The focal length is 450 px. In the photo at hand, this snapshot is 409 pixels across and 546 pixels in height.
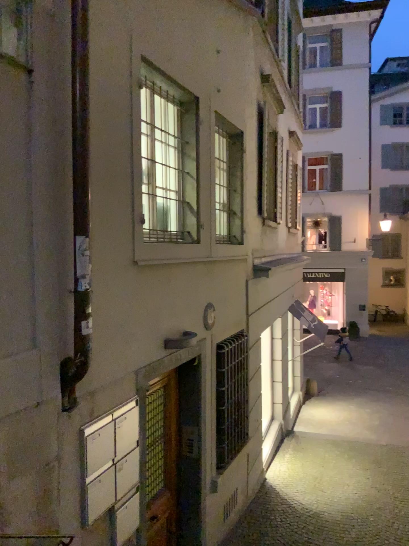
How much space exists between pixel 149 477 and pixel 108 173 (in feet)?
8.67

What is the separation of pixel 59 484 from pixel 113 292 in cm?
119

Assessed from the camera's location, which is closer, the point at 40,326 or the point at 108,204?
the point at 40,326

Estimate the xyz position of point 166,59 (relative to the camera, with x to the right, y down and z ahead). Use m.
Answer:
(-0.31, -1.70, 3.71)

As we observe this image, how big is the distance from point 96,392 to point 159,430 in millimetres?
1426

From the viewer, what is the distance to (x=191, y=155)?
4.40 m

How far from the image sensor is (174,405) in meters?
4.35

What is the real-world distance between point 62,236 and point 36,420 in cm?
100

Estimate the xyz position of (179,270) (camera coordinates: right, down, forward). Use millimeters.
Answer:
(-219, 34, 4008)

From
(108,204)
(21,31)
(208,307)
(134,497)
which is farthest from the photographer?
(208,307)

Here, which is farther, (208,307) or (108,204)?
(208,307)

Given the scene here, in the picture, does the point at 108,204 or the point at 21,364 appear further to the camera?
the point at 108,204

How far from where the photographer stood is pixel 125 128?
314 cm

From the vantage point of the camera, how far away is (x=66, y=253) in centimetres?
256

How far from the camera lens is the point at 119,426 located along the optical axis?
10.2 ft

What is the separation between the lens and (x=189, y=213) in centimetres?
439

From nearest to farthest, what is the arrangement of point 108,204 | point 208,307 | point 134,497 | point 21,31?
point 21,31, point 108,204, point 134,497, point 208,307

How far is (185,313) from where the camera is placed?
4.12 meters

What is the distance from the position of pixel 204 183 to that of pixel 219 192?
435 mm

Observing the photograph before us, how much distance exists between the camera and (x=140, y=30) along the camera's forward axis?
10.9 ft

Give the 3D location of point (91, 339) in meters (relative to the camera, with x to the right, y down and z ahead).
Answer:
(-0.72, 0.46, 2.88)

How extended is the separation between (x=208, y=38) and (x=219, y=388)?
3.68m

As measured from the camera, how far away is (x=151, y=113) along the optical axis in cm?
377
